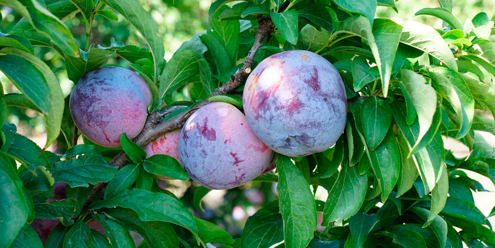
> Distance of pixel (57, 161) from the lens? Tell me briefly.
It's 0.340m away.
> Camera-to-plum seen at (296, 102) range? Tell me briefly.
I'd say 0.306m.
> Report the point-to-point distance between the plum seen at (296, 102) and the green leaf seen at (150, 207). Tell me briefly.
About 0.104m.
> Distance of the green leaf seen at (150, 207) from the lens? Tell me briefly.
Roughly 0.331m from the viewpoint.
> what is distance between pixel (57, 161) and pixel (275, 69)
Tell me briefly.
Around 0.140m, point to point.
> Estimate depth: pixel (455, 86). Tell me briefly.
Estimated at 0.291m.
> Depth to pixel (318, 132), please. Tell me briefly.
0.309m or so.
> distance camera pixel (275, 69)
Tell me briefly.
Estimated at 0.316m.
